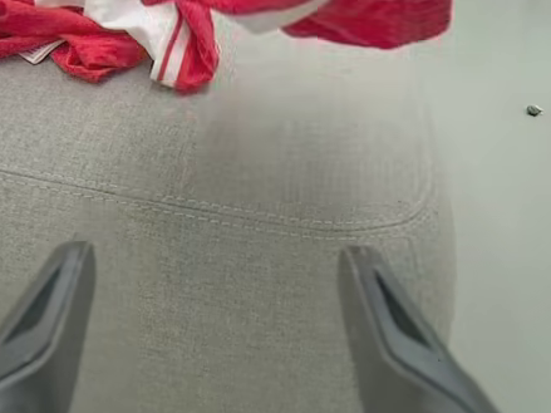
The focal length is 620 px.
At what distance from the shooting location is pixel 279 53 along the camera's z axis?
0.45 m

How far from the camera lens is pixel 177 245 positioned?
12.62 inches

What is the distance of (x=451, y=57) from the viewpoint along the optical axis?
1.80m

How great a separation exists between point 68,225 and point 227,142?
100 mm

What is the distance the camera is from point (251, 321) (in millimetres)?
325

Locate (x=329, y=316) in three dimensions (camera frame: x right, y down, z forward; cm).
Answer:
(2.9, 5.9, 33.1)

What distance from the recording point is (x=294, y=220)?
330 mm

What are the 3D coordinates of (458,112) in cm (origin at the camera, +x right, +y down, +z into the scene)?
(40.4, -20.7, 143.4)

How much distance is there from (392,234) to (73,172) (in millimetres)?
176

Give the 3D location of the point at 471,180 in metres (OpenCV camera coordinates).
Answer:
(0.345, -0.045, 1.146)

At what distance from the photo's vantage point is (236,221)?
12.83 inches

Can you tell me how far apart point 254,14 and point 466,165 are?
1055 millimetres

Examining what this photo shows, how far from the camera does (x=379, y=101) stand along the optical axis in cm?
42.0

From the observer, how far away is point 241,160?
344mm

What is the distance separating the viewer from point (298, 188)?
0.34m

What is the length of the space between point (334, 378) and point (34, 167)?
0.659ft
